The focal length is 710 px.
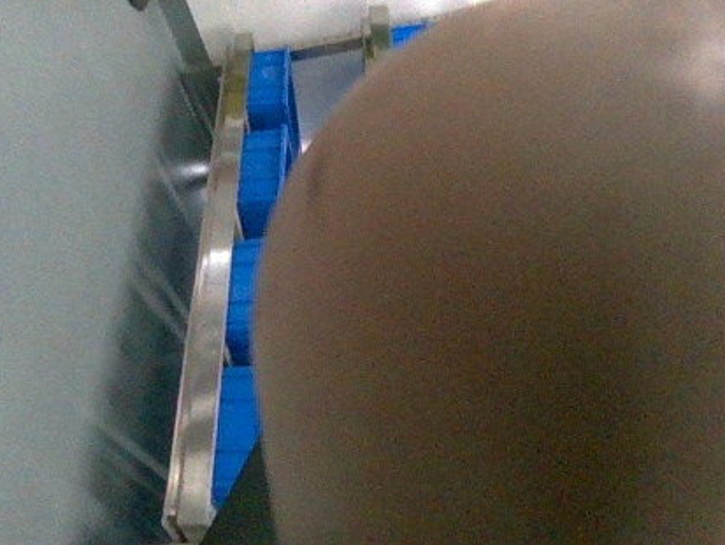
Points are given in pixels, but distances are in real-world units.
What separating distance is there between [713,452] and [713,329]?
0.036ft

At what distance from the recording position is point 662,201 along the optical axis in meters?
0.066

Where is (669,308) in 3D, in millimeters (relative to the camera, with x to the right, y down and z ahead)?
(27, 3, 65)

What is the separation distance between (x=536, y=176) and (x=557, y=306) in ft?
0.041

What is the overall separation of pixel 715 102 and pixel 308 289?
45mm

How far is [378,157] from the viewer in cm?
7.7

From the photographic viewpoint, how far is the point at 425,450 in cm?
7.4

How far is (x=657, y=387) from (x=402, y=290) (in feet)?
0.081

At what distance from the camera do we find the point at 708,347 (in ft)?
0.212

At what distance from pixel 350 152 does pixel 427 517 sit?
0.040 m

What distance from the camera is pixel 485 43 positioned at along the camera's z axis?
7.7cm

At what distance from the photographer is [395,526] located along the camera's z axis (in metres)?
0.077

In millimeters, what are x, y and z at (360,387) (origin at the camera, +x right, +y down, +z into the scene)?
(0, 12, 76)

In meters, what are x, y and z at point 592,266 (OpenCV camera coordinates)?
(0.021, -0.001, 0.067)

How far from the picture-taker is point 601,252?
67 mm

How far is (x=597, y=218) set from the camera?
0.067 m

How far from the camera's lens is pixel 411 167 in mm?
74
